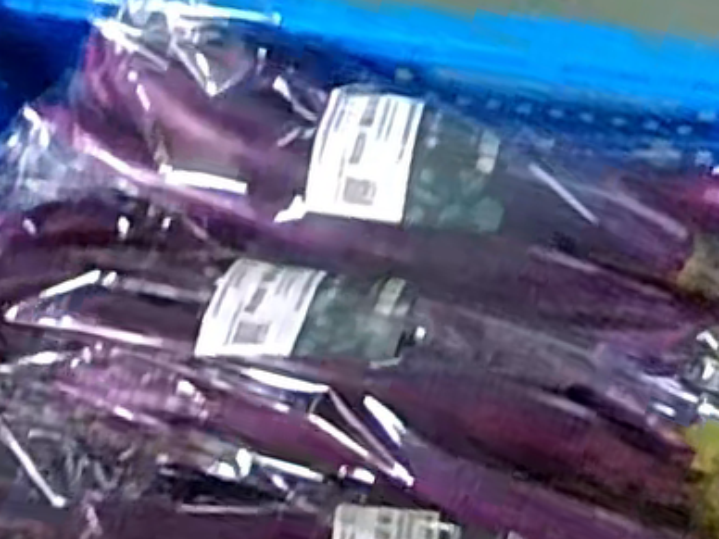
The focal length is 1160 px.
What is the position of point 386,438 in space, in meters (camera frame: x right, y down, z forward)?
(0.010, 0.064, 0.438)

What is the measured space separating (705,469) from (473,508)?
89 millimetres

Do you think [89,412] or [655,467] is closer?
[655,467]

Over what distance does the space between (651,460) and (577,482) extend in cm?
3.0

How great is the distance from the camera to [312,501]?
1.452 ft

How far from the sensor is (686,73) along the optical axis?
18.71 inches

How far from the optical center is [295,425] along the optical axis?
442 mm

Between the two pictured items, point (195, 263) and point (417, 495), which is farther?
point (195, 263)

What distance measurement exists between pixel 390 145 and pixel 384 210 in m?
0.028

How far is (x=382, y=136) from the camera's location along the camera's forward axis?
48.4 centimetres

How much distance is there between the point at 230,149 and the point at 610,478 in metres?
0.206

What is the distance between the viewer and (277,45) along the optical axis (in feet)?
1.728

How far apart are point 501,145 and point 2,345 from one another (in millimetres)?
237

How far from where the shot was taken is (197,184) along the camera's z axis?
498 millimetres

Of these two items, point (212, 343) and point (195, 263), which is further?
point (195, 263)

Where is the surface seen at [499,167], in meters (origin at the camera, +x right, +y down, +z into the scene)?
(0.057, -0.041, 0.472)

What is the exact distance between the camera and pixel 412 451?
43.9 cm

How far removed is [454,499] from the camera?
0.442 meters

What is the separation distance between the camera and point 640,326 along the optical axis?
17.91 inches

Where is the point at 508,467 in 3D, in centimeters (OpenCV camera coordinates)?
(5.7, 7.6, 44.1)

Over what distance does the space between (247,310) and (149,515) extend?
3.50 inches
